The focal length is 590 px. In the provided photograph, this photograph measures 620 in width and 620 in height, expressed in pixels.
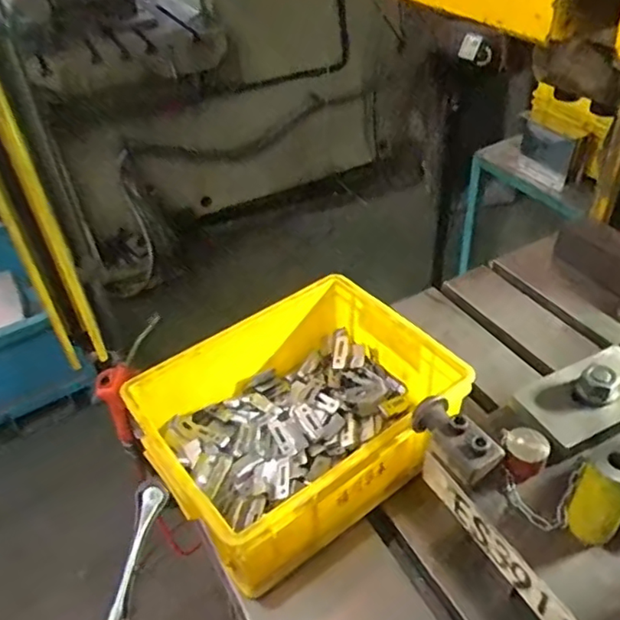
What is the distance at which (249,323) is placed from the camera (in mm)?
767

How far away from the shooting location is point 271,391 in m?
0.797

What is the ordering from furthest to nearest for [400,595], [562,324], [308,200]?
1. [308,200]
2. [562,324]
3. [400,595]

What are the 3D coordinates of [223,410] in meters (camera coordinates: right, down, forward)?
(-0.113, 0.131, 0.769)

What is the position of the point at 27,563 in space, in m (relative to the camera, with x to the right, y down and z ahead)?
(-0.901, 0.808, 1.881)

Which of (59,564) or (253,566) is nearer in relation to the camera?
(253,566)

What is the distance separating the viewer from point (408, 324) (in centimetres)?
74.1

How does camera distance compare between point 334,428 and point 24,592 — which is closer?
point 334,428

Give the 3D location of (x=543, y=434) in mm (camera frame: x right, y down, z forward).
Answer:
(225, 120, 571)

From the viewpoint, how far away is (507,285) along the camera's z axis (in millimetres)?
1015

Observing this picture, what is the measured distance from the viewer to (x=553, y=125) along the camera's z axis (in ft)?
4.529

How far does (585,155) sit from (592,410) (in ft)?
3.189

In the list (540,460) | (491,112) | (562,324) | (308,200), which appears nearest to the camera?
(540,460)

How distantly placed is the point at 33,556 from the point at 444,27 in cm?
198.5

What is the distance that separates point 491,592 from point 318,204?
2444 mm

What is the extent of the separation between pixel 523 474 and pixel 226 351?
1.251ft

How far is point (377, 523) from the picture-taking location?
69.7 centimetres

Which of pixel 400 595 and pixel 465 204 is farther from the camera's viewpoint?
pixel 465 204

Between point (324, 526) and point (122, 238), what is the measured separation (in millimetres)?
2130

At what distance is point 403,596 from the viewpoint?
0.620 metres

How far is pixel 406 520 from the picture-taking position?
2.229ft

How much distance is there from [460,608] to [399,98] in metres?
1.485

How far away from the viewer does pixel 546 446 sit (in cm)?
56.3
